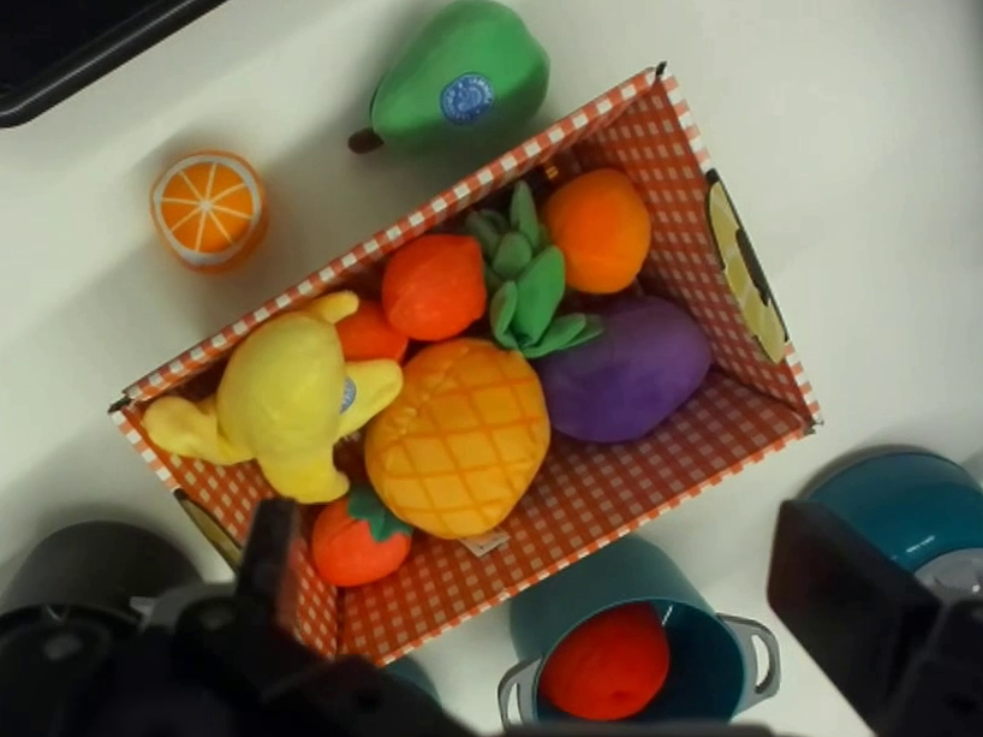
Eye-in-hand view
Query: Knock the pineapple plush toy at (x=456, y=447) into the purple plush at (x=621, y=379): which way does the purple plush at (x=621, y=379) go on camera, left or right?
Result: right
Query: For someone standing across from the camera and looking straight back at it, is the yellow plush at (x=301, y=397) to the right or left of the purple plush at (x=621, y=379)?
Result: right
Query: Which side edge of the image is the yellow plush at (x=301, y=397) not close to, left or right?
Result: right
